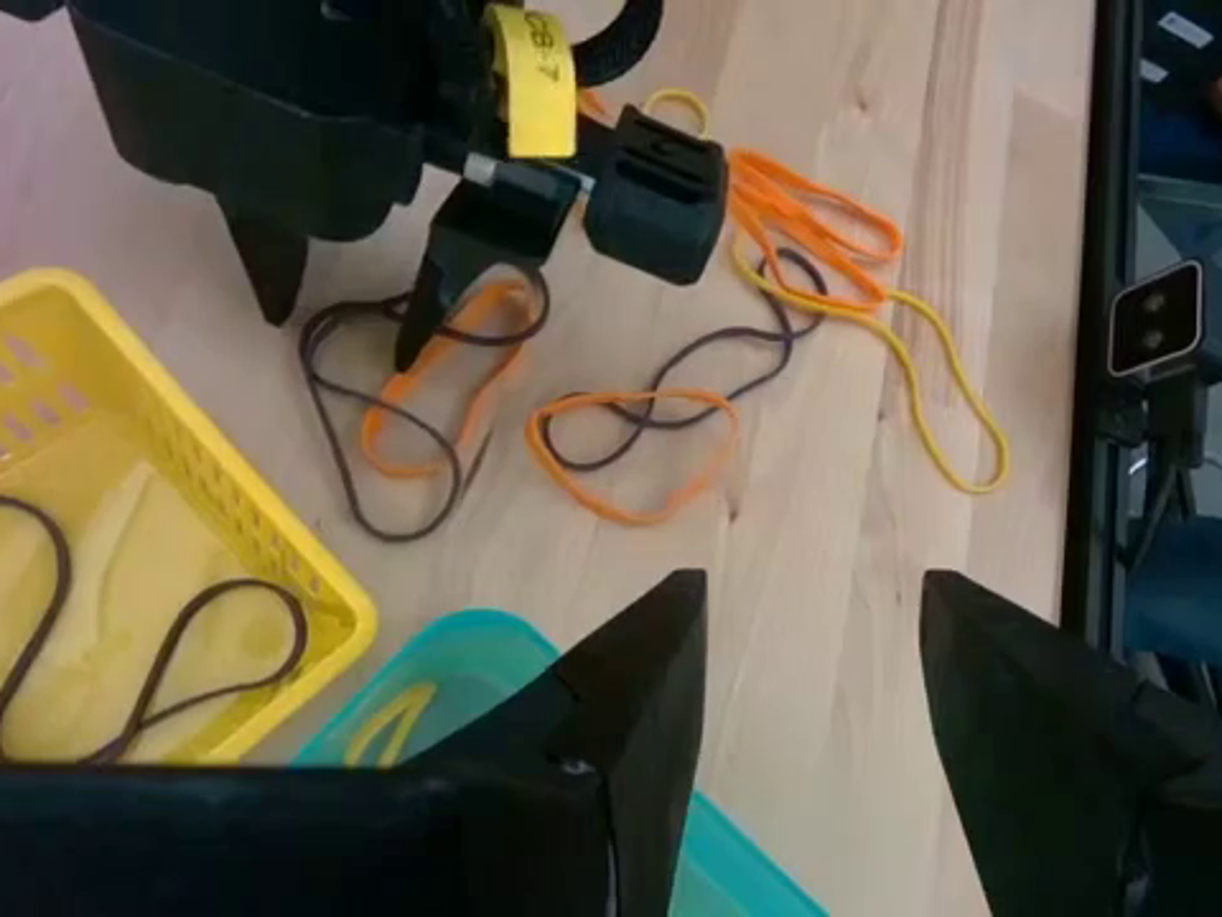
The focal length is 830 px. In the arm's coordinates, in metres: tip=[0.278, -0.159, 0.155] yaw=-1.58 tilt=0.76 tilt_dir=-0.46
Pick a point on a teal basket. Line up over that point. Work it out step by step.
Teal basket: at (479, 650)
Going straight down, the gripper lands at: (550, 684)
Gap right in the picture ~ -0.026 m
Gap up in the picture ~ 0.005 m
Picture right, in the arm's axes = (cos(yaw), sin(yaw)) = (cos(-1.58), sin(-1.58)) = (-0.009, -1.000)
Picture up, in the arm's axes = (-sin(yaw), cos(yaw)) = (1.000, -0.009)
Move = gap right * picture right + gap up * picture up = -0.026 * (-0.009, -1.000) + 0.005 * (1.000, -0.009) = (0.005, 0.026) m
New position = tip + move = (0.278, -0.159) + (0.005, 0.026) = (0.283, -0.133) m
Length of the move = sqrt(0.005**2 + 0.026**2) = 0.026 m
Already lined up (within 0.02 m)? 0.026 >= 0.02, so no
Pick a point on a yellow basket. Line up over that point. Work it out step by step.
Yellow basket: at (26, 368)
Going straight down, the gripper lands at: (550, 684)
Gap right in the picture ~ -0.137 m
Gap up in the picture ~ 0.068 m
Picture right, in the arm's axes = (cos(yaw), sin(yaw)) = (cos(-1.58), sin(-1.58)) = (-0.009, -1.000)
Picture up, in the arm's axes = (-sin(yaw), cos(yaw)) = (1.000, -0.009)
Move = gap right * picture right + gap up * picture up = -0.137 * (-0.009, -1.000) + 0.068 * (1.000, -0.009) = (0.069, 0.136) m
New position = tip + move = (0.278, -0.159) + (0.069, 0.136) = (0.347, -0.023) m
Length of the move = sqrt(0.069**2 + 0.136**2) = 0.153 m
Already lined up (within 0.02 m)? 0.153 >= 0.02, so no
